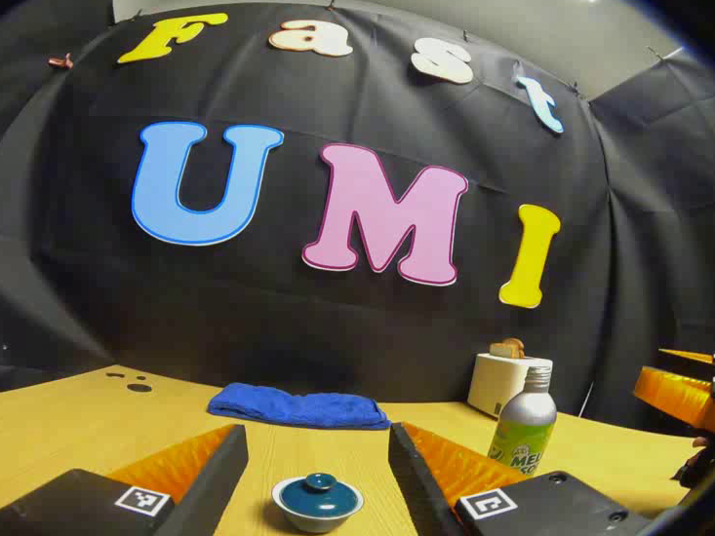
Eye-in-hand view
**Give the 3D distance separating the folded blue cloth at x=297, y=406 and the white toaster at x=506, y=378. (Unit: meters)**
I get 0.482m.

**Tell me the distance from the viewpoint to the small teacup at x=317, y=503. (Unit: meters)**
The small teacup at x=317, y=503 sits about 0.187m away.

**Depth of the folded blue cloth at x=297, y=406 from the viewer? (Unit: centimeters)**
Somewhere near 57.4cm.

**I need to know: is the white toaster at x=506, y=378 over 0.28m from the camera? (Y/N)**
Y.

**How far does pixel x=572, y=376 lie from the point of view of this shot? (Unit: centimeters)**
81.9cm or so.

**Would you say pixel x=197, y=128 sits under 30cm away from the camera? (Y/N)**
N.

